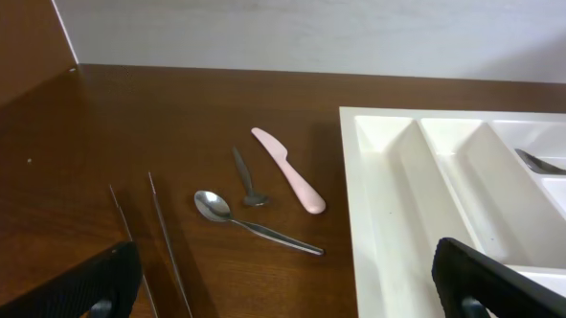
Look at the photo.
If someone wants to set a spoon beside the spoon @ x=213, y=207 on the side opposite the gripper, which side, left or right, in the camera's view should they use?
left
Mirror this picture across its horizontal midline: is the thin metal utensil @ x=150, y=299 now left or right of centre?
left
